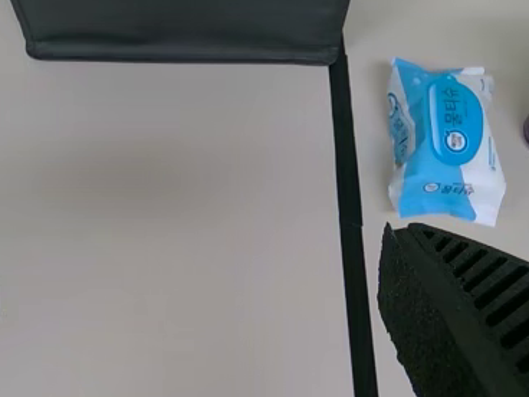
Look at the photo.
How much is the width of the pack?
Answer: About 7.9 cm.
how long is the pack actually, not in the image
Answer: That's around 11.9 cm.
